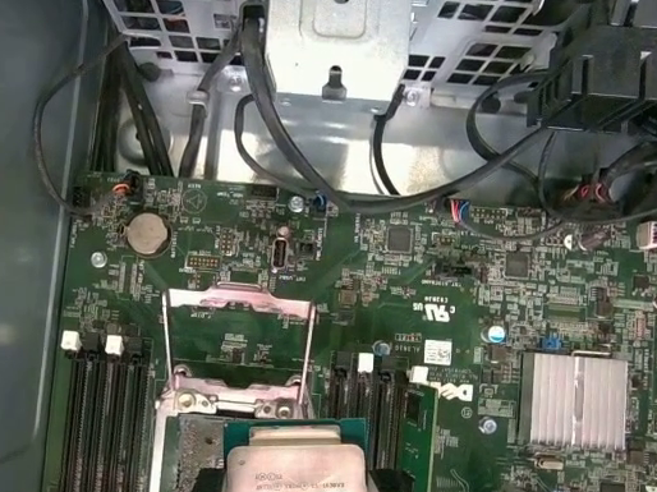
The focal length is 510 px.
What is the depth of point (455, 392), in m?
0.243
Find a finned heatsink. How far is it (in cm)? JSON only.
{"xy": [573, 395], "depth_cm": 23.2}
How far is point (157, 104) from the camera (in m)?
0.274
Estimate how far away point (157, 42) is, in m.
0.246
